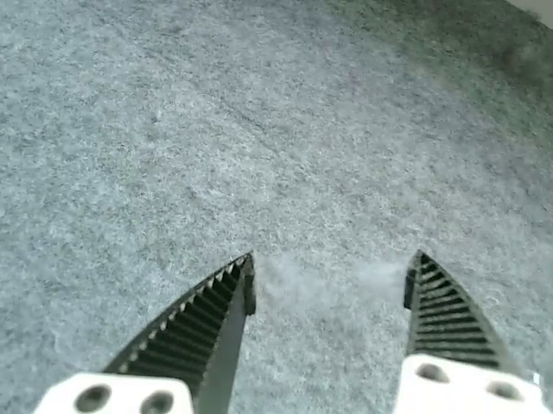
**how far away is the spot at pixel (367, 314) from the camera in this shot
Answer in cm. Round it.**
Approximately 20 cm.

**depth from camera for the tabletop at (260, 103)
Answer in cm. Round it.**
Approximately 25 cm.

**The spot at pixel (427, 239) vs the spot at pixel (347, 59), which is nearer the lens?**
The spot at pixel (427, 239).

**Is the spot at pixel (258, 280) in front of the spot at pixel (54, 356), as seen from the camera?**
Nope.

